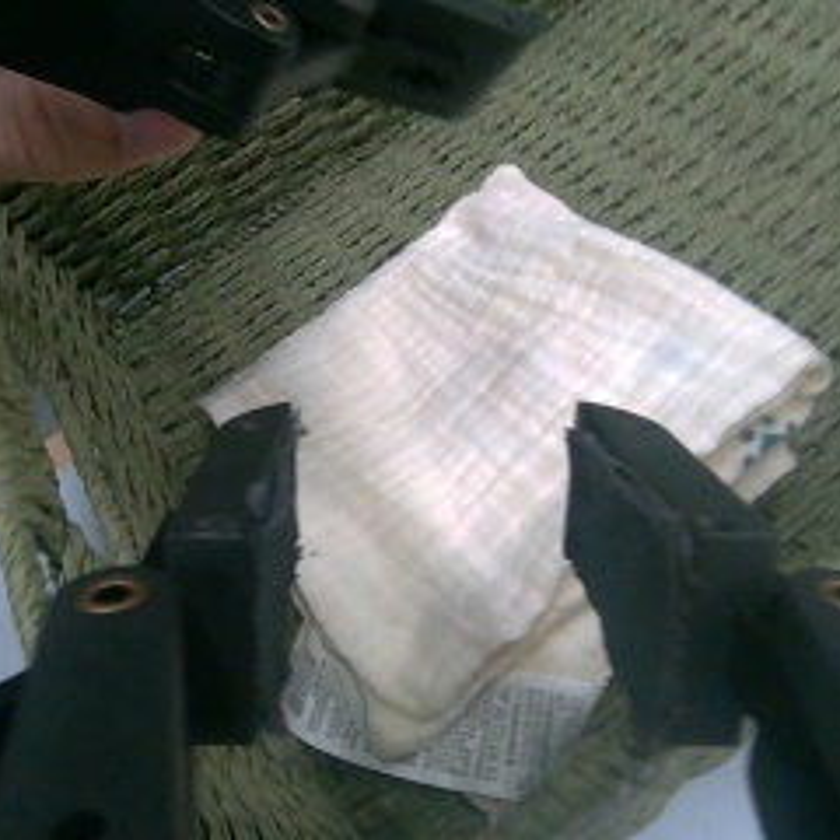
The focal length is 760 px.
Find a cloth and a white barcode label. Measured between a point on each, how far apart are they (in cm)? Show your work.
Cloth: at (526, 316), depth ≈ 23.1 cm
White barcode label: at (523, 722), depth ≈ 18.2 cm
Offset across the image ≈ 10.5 cm
Depth offset = 23.1 − 18.2 = 4.9 cm
Straight-line distance = √(offset across the image² + depth offset²) = √(10.5² + 4.9²) = 11.6 cm
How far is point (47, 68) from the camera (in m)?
0.115
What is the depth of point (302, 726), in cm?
19.8
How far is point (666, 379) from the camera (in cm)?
19.7
